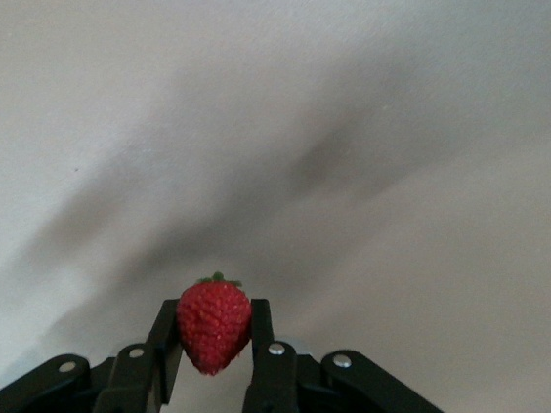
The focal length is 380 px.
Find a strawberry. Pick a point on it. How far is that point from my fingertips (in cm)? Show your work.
Where the fingertips would meet: at (215, 318), depth ≈ 16.4 cm
Strawberry: at (213, 311), depth ≈ 14.1 cm
Forward = object depth - fingertip depth = 14.1 - 16.4 = -2.3 cm
Right of the fingertips ≈ 0.1 cm
Down from the fingertips ≈ -1.1 cm
Straight-line distance = sqrt(forward^2 + right^2 + down^2) = sqrt((-2.3)^2 + 0.1^2 + (-1.1)^2) = 2.6 cm
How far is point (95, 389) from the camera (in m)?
0.11
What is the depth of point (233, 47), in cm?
20.0
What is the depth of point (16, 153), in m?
0.25
